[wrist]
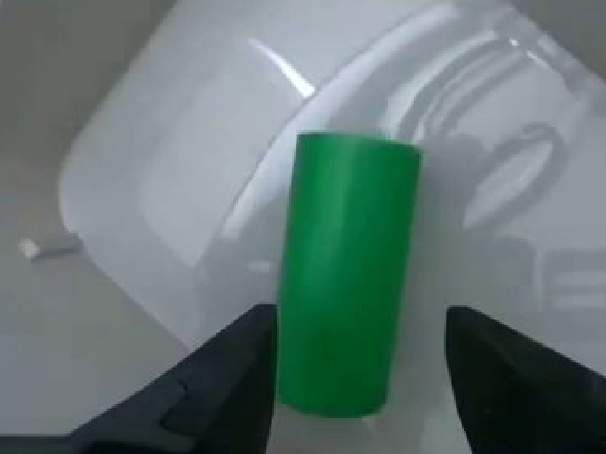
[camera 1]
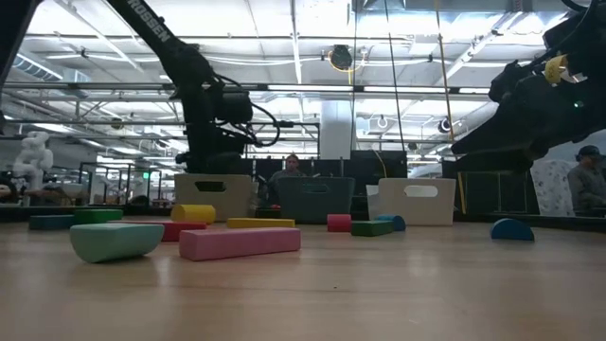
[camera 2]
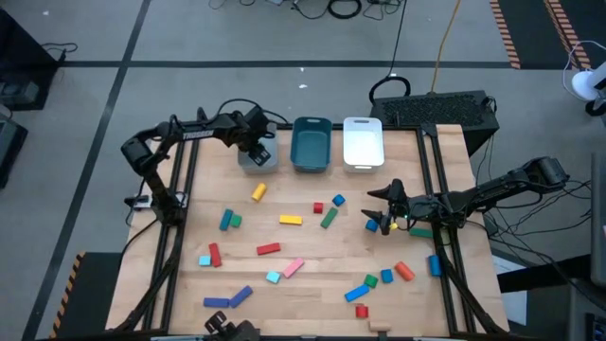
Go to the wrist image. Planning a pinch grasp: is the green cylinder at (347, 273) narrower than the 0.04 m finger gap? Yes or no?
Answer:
Yes.
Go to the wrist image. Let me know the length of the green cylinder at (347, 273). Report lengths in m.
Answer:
0.064 m.
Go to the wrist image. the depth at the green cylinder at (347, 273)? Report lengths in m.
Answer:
0.120 m.
